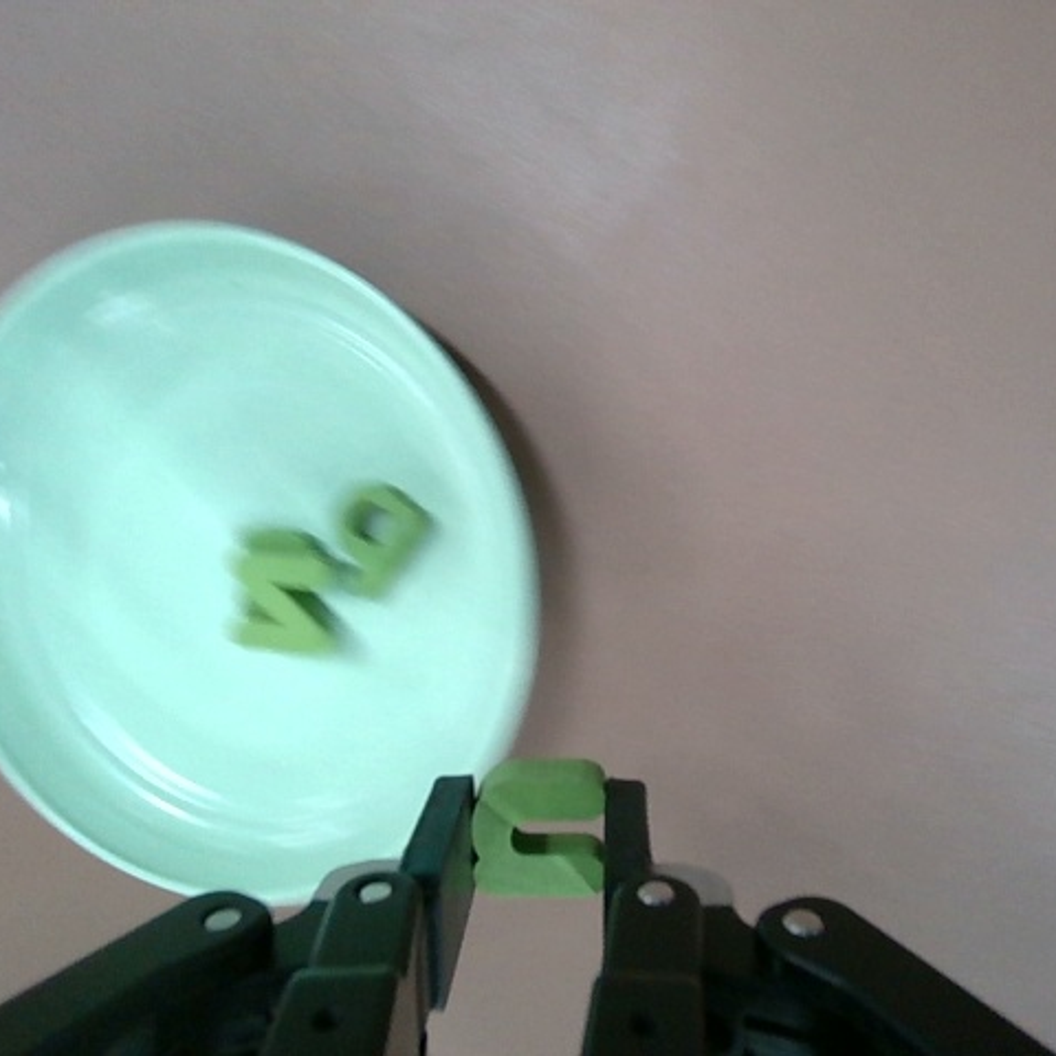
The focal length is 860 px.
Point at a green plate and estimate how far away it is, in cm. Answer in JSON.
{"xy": [183, 386], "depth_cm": 26.4}
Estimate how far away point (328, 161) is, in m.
0.249
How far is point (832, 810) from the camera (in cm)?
24.7
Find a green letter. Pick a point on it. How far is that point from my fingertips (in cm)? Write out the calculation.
Where the fingertips would meet: pixel (536, 859), depth ≈ 16.4 cm
Green letter: pixel (526, 790), depth ≈ 15.5 cm
Ahead = object depth − fingertip depth = 15.5 − 16.4 = -0.9 cm
Right of the fingertips ≈ -0.1 cm
Down from the fingertips ≈ -1.6 cm
Total distance = √(ahead² + right² + down²) = √((-0.9)² + (-0.1)² + (-1.6)²) = 1.8 cm
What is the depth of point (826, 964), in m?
0.101
